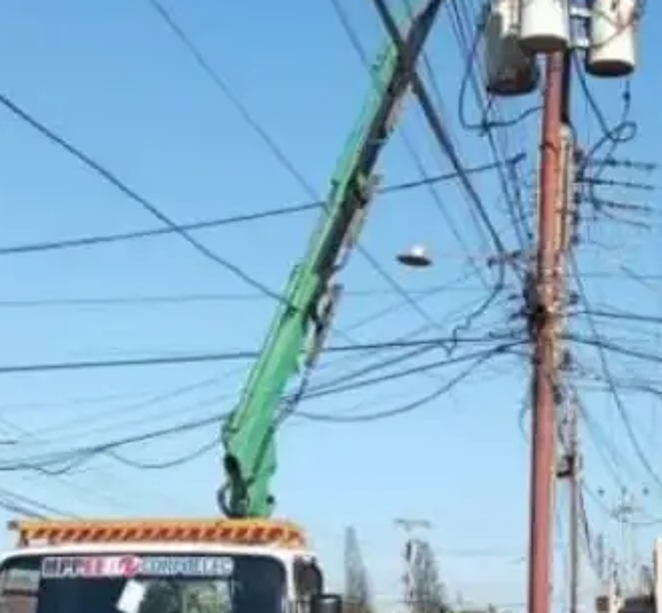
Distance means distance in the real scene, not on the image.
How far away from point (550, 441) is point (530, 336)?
1.84m

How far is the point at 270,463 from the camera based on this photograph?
1735 centimetres

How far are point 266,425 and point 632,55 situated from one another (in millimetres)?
5489

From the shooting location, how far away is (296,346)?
18.3 meters

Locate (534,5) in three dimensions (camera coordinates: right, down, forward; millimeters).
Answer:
(1913, -2842, 17324)

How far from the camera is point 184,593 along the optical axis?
11556 millimetres

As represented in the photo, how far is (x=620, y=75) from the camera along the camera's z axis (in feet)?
63.3

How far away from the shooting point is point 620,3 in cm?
1887

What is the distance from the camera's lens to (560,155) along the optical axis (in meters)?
20.6

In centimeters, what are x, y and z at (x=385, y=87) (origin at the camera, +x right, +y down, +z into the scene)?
(57, -230, 1928)

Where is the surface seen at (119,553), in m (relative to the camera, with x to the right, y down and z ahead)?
(-1.34, 1.56, 11.69)

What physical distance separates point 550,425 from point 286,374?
12.3ft

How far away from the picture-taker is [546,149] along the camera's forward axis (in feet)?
67.2

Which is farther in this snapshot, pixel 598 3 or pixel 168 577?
pixel 598 3

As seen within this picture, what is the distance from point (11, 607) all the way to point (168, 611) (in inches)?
40.2

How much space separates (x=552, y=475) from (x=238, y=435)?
172 inches

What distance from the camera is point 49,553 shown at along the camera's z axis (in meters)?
11.8

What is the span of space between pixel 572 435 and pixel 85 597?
74.3 ft

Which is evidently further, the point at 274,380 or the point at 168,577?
the point at 274,380

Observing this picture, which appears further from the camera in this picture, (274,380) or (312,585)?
(274,380)

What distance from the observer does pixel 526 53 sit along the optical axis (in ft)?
57.4
